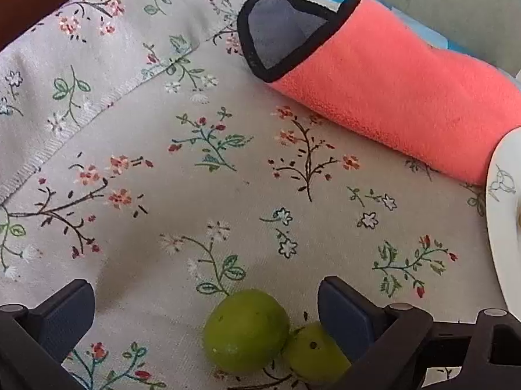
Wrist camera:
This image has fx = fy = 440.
Q1. open gripper how much for the green fruit near column 244, row 333? [centimetres] Roughly is fine.
A1. About 3 cm across.

Q2. Okay, the green fruit near column 244, row 333 versus the pink cloth near column 445, row 108: which one's closer to the camera?
A2. the green fruit

